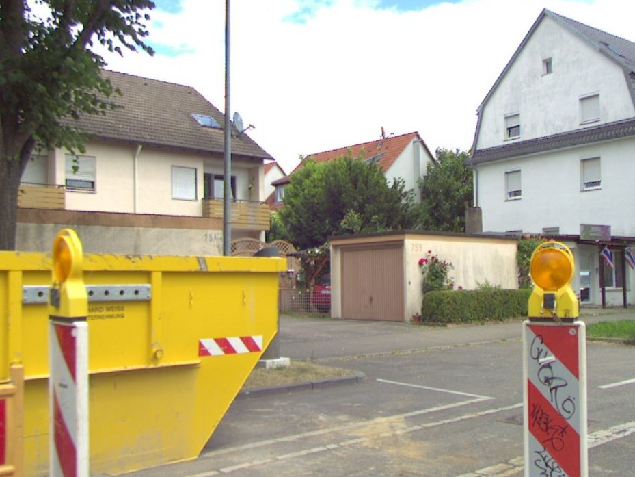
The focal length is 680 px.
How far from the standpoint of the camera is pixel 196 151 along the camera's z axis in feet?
89.1

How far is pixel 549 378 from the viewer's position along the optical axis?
999cm

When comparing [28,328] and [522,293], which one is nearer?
[28,328]

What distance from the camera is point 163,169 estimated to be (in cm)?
2608

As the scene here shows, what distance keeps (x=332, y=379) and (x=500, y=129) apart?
1163 inches

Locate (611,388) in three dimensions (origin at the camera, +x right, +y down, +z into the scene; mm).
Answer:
(3905, 1922, 9100)

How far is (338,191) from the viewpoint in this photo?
29.8 m

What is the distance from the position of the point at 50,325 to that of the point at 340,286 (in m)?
17.0

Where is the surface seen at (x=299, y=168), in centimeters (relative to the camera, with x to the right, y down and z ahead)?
(-95, -338, 3438)

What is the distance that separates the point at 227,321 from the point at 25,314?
906 cm

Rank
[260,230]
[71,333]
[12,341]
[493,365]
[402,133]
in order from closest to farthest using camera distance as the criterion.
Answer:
[12,341], [71,333], [493,365], [260,230], [402,133]

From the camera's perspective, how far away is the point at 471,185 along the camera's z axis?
41.7 metres

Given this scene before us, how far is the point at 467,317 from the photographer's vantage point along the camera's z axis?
18.6 meters

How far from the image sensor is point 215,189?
29.1 metres

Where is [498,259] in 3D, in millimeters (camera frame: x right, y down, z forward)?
(5874, 655, 22271)

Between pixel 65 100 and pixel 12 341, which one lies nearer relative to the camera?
pixel 12 341

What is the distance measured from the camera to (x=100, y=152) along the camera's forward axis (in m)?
24.3

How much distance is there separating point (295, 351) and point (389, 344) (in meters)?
2.50

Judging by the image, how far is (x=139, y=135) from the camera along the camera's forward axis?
25159mm

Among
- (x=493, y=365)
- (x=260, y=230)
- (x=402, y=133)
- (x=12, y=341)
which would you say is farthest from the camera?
(x=402, y=133)

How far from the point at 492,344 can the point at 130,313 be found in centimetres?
1086

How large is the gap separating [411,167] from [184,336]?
4044 centimetres

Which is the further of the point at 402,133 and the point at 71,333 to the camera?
the point at 402,133
